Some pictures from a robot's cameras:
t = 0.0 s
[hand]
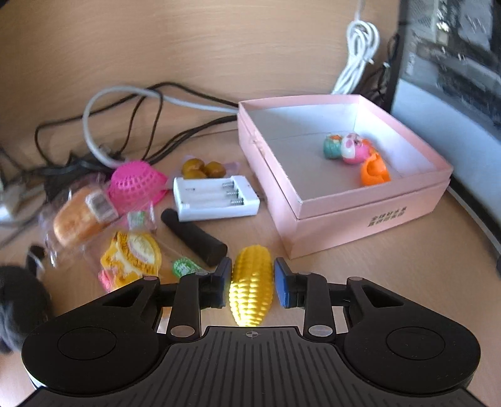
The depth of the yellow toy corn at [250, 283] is 0.130 metres.
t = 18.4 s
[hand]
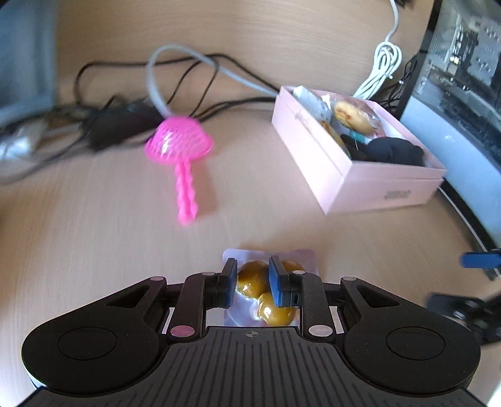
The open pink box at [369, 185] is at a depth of 0.219 metres.
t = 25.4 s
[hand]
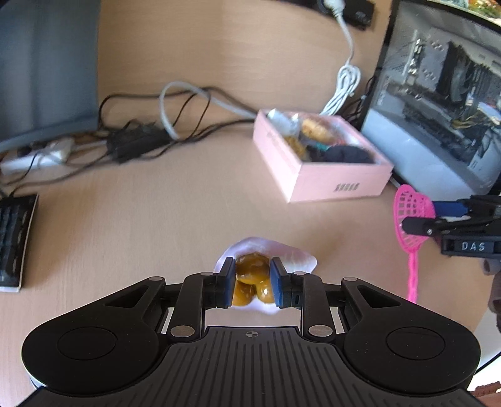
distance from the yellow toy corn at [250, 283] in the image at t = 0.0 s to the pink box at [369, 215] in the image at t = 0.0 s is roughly 0.116 metres
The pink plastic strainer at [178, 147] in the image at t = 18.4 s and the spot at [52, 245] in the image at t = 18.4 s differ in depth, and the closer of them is the spot at [52, 245] in the image at t = 18.4 s.
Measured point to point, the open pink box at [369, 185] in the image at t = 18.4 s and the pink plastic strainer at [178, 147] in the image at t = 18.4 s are 0.207 metres apart.
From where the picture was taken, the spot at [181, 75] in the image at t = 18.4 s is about 0.297 metres away.
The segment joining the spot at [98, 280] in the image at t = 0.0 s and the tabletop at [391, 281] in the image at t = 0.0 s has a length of 0.260 metres.
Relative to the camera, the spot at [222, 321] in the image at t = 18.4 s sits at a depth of 0.142 metres.
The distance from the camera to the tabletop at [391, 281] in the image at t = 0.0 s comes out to 0.174 metres.
